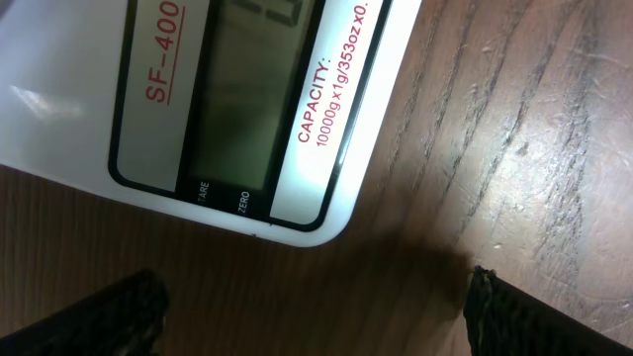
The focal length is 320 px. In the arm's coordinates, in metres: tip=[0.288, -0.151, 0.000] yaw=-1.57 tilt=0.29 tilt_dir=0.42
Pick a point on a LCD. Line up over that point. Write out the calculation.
LCD: at (262, 26)
Spot straight below the gripper: (319, 276)
Error right in the picture ≈ -0.011 m
Error up in the picture ≈ 0.071 m
Picture right, in the arm's axes = (cos(yaw), sin(yaw)) = (cos(-1.57), sin(-1.57)) = (0.001, -1.000)
Picture up, in the arm's axes = (-sin(yaw), cos(yaw)) = (1.000, 0.001)
Move = error right × picture right + error up × picture up = -0.011 × (0.001, -1.000) + 0.071 × (1.000, 0.001) = (0.071, 0.011) m
New position = tip + move = (0.288, -0.151) + (0.071, 0.011) = (0.359, -0.140) m
Distance to move = √(0.071² + 0.011²) = 0.072 m
Already lined up (within 0.02 m)? 0.072 ≥ 0.02, so no
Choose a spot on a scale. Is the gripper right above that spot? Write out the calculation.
Scale: at (194, 108)
Spot straight below the gripper: (319, 276)
Error right in the picture ≈ -0.028 m
Error up in the picture ≈ 0.053 m
Picture right, in the arm's axes = (cos(yaw), sin(yaw)) = (cos(-1.57), sin(-1.57)) = (0.001, -1.000)
Picture up, in the arm's axes = (-sin(yaw), cos(yaw)) = (1.000, 0.001)
Move = error right × picture right + error up × picture up = -0.028 × (0.001, -1.000) + 0.053 × (1.000, 0.001) = (0.053, 0.028) m
New position = tip + move = (0.288, -0.151) + (0.053, 0.028) = (0.341, -0.123) m
Distance to move = √(0.053² + 0.028²) = 0.060 m
Lined up (within 0.02 m)? 0.060 ≥ 0.02, so no
